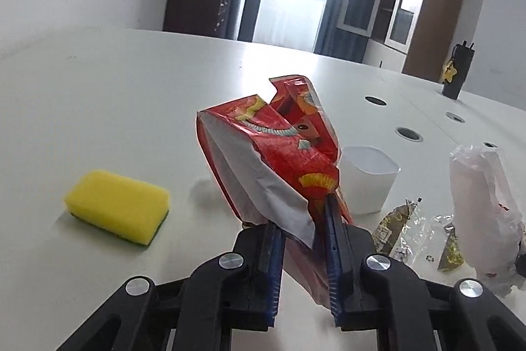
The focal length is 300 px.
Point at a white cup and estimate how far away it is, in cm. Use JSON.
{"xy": [369, 171], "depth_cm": 33.2}
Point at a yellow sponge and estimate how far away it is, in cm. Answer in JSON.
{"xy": [127, 207], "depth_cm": 23.2}
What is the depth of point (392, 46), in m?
2.678
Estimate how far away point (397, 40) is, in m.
2.617
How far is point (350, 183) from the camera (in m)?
0.340
